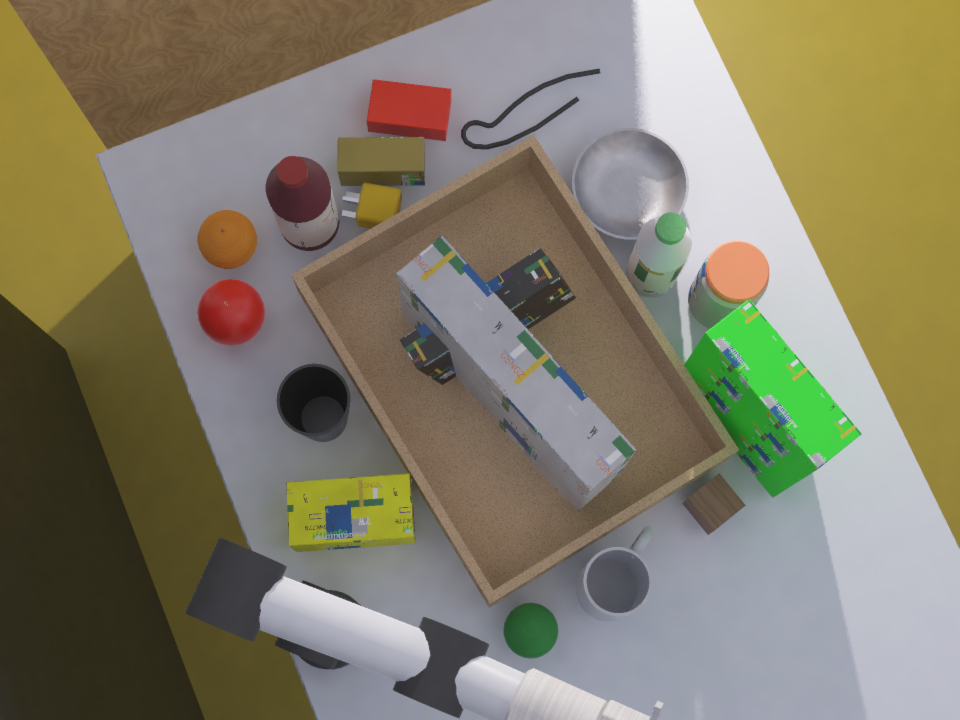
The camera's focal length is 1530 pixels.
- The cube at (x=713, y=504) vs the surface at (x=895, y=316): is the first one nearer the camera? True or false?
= True.
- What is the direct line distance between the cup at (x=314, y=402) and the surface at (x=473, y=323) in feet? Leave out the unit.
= 0.8
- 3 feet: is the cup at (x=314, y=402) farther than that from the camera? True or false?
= True.
